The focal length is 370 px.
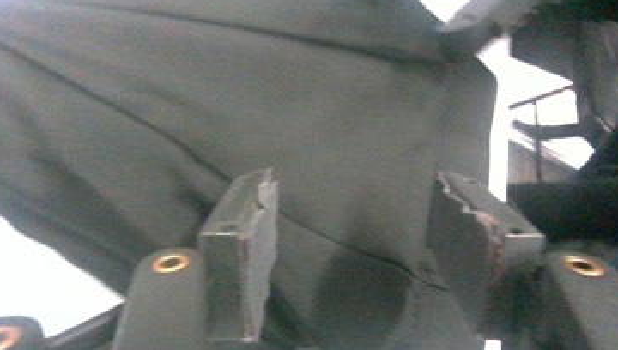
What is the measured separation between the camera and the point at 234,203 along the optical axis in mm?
83

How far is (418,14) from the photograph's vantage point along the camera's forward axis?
22.6cm

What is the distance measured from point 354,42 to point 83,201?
147 millimetres

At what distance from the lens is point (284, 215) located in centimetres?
12.6

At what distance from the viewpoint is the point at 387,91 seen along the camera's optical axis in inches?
7.37

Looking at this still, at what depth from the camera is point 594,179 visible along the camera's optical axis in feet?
0.846

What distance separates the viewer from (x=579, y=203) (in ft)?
0.781

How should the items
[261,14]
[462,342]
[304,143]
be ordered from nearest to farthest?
[462,342] → [304,143] → [261,14]

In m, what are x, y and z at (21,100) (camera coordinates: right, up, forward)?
(-0.083, 0.022, 0.110)

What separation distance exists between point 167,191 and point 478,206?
0.279 ft

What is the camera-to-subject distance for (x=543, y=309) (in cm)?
6.1

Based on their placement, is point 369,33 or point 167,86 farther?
point 369,33

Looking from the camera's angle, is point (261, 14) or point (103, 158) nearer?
point (103, 158)

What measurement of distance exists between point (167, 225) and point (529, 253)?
0.089m

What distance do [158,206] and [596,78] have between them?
0.824 m

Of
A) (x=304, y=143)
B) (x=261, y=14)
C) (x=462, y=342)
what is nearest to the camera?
(x=462, y=342)

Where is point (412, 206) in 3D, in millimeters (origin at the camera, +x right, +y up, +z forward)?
(43, -13, 152)

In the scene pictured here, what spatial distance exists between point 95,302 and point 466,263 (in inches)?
3.99

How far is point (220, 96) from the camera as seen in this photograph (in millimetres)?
149

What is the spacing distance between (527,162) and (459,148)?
3.430ft

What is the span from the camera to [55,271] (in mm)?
116

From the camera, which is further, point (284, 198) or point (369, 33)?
point (369, 33)

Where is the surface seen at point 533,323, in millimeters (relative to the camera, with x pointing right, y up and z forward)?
(40, -26, 63)
